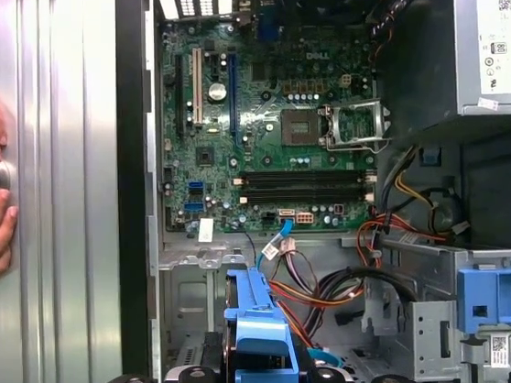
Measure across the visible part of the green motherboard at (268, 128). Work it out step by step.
True span: about 21.9 cm
Opposite edges: (268, 40), (268, 229)
Apparent span = 229 - 40 = 189 px
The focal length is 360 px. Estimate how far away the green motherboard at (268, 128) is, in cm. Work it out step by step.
Depth = focal length * true span / apparent span = 360 * 21.9 / 189 = 41.7 cm
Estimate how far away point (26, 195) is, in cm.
43.4
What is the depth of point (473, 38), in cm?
27.8
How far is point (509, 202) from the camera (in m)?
0.351
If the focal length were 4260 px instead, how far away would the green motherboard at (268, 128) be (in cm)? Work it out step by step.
Depth = focal length * true span / apparent span = 4260 * 21.9 / 189 = 493.6 cm
